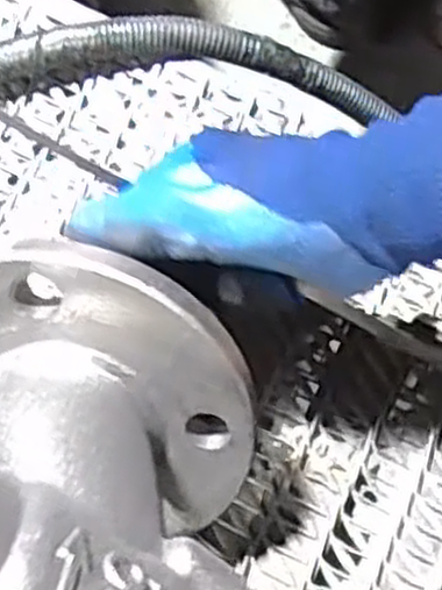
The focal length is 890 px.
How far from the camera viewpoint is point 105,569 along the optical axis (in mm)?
265

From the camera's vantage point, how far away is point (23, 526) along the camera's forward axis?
0.27 meters

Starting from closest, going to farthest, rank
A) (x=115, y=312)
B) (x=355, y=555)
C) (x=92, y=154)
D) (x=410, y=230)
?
1. (x=410, y=230)
2. (x=115, y=312)
3. (x=355, y=555)
4. (x=92, y=154)

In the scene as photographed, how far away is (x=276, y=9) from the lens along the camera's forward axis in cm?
76.0

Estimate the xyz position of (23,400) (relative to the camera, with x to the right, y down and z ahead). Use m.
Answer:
(-0.073, 0.039, 0.334)

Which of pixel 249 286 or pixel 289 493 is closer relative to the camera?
pixel 249 286

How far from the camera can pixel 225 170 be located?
1.056 feet

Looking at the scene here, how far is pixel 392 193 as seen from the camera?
30.3 cm

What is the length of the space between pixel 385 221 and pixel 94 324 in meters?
0.12

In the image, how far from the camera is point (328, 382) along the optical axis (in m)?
0.46

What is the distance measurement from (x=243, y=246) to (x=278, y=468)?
0.564 feet

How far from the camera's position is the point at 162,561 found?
0.968ft

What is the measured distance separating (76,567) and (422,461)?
0.24 meters

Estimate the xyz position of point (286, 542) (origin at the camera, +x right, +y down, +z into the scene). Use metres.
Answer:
(0.032, 0.120, 0.442)

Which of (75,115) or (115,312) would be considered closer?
(115,312)

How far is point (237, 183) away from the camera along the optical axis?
0.32 m

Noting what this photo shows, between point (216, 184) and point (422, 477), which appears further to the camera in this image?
point (422, 477)

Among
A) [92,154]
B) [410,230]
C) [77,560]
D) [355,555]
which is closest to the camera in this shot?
[77,560]

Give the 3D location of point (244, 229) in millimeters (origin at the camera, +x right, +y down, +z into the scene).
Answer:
(8, -23, 313)

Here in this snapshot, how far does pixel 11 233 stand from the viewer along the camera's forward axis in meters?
0.48

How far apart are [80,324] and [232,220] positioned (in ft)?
0.26

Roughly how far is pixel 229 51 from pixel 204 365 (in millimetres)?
231

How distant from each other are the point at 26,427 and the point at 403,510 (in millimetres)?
211
